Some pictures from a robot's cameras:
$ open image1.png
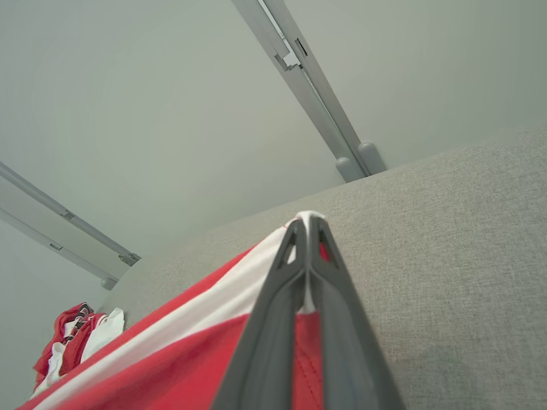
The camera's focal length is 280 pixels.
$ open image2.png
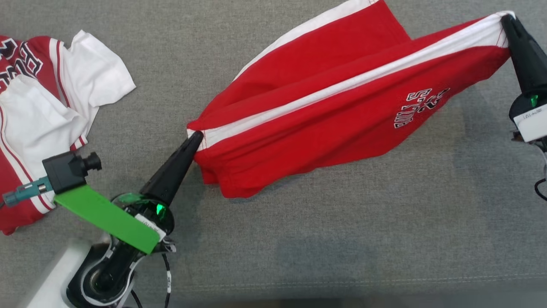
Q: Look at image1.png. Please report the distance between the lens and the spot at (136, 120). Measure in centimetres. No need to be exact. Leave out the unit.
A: 69
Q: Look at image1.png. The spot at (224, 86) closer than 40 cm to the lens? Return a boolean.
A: False
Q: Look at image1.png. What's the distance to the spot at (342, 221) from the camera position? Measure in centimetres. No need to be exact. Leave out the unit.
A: 31
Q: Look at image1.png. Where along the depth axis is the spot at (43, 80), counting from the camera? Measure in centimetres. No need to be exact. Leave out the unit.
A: 66
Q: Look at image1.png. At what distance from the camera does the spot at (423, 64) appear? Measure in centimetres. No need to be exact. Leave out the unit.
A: 47
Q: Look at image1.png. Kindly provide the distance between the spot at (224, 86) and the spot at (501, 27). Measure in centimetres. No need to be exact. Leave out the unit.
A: 49
